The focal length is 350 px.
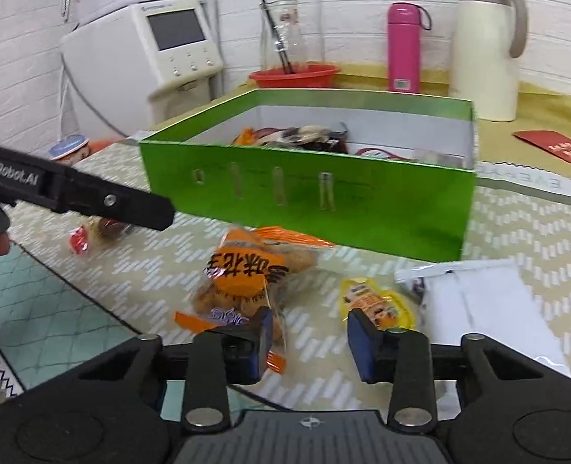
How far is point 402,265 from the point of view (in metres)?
0.224

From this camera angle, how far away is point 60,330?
0.661ft

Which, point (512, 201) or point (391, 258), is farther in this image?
point (512, 201)

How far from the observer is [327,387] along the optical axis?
0.515 feet

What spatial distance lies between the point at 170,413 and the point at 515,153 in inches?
17.96

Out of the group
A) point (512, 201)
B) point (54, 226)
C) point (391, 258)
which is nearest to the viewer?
point (391, 258)

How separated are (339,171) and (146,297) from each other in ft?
0.498

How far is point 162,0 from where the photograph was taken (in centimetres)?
70.2

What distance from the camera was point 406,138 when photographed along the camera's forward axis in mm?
384

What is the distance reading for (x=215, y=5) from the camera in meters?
0.773

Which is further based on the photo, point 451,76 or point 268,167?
point 451,76

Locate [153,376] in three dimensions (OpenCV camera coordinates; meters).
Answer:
(-0.032, 0.034, 0.075)

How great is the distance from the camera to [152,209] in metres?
0.170

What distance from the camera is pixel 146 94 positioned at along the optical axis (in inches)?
28.56

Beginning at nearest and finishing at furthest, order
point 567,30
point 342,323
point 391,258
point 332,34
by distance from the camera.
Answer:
point 342,323 < point 391,258 < point 567,30 < point 332,34

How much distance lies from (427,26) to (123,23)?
65.4 centimetres

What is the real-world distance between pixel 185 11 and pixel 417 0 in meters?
0.542

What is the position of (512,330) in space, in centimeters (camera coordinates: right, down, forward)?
(10.4, 4.6, 13.6)

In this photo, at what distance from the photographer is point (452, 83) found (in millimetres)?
541

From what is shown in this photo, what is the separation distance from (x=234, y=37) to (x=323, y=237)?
2.476ft

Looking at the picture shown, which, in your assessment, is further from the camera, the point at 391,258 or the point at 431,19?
the point at 431,19

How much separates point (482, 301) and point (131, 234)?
27.8 centimetres

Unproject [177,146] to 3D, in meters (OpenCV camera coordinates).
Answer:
(-0.088, -0.068, 0.273)
